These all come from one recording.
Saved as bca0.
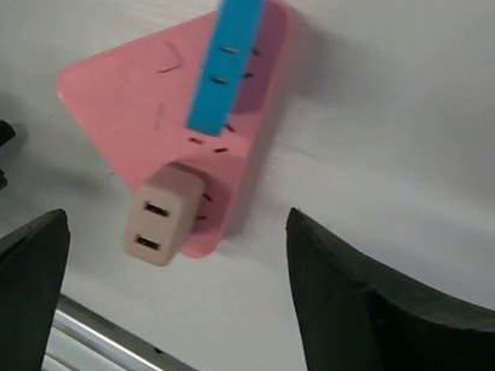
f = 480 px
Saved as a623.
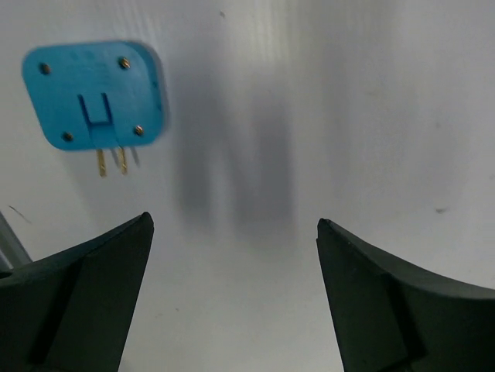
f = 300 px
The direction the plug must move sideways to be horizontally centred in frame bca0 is right.
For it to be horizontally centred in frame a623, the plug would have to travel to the right.
